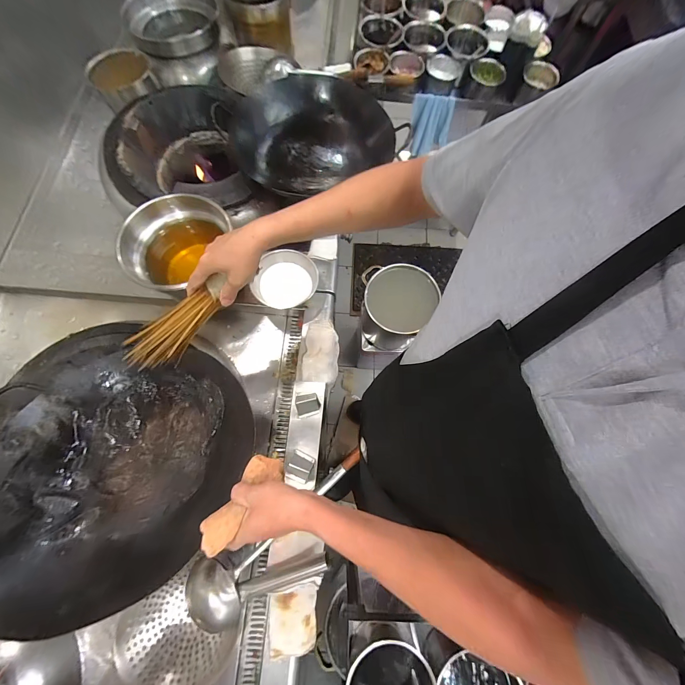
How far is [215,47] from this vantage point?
3.353 ft

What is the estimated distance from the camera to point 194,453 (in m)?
0.577

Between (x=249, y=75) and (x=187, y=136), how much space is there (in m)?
0.326

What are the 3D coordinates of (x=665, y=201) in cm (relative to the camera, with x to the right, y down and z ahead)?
(17.0, -7.4, 15.4)

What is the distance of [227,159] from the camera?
106.9 centimetres

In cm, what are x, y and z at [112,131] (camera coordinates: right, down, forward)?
(-62.1, -57.0, 79.1)

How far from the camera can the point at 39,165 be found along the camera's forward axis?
943 millimetres

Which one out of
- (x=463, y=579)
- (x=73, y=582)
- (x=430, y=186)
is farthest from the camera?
(x=73, y=582)

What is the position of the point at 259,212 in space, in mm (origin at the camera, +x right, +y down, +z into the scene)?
(-251, -392, 882)

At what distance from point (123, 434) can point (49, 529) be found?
0.172 meters

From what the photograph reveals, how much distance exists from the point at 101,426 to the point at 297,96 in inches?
38.44

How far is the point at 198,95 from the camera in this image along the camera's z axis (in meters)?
0.882

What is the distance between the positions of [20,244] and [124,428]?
0.644m

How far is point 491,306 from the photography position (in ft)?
0.819

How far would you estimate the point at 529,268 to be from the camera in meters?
0.223

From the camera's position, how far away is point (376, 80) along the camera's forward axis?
3.130ft

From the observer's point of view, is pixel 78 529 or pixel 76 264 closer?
pixel 78 529

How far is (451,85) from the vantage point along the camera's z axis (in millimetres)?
1014

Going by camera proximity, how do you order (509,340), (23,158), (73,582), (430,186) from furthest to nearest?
1. (23,158)
2. (73,582)
3. (430,186)
4. (509,340)

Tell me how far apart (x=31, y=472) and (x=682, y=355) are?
818mm

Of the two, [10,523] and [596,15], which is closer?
[10,523]

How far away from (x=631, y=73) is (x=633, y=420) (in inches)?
8.95
